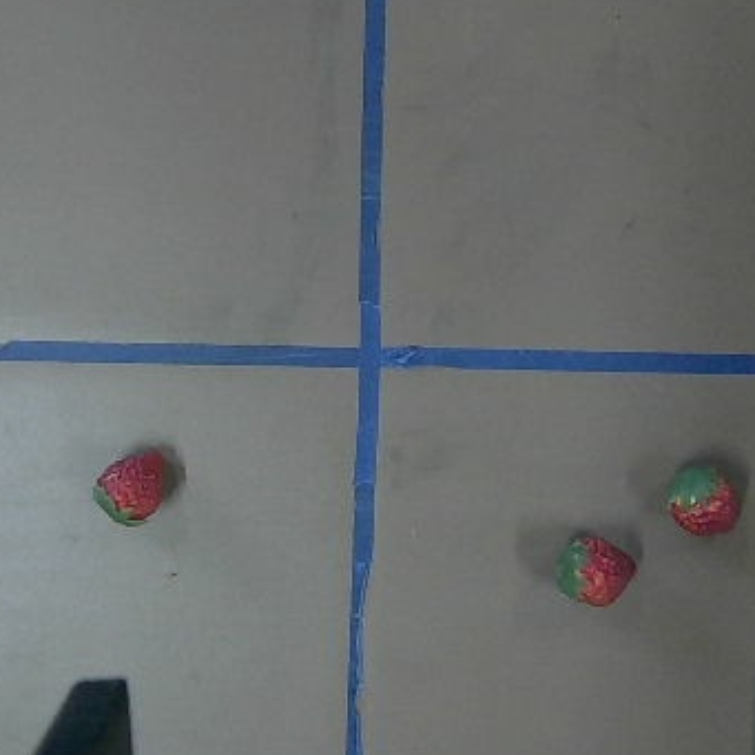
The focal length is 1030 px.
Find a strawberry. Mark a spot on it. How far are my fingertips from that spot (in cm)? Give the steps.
Where the fingertips would meet: pixel (437, 699), depth ≈ 16.0 cm
Strawberry: pixel (131, 485), depth ≈ 47.1 cm
Forward = object depth − fingertip depth = 47.1 − 16.0 = 31.1 cm
Right of the fingertips ≈ -11.6 cm
Down from the fingertips ≈ 1.4 cm
Straight-line distance = √(forward² + right² + down²) = √(31.1² + (-11.6)² + 1.4²) = 33.2 cm
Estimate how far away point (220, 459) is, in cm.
49.7
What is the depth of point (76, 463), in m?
0.496
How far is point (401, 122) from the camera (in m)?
0.485
